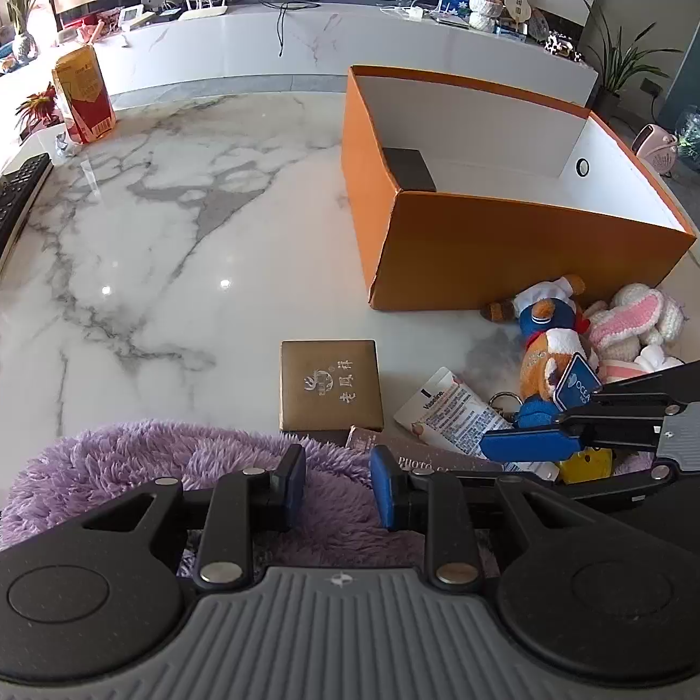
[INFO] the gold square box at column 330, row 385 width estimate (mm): 58
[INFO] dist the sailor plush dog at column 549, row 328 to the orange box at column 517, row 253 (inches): 2.3
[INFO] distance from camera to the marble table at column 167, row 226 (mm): 350
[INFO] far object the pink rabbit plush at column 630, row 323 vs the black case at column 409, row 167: black case
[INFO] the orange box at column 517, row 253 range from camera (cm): 26.1
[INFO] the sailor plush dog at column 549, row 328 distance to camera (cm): 26.0
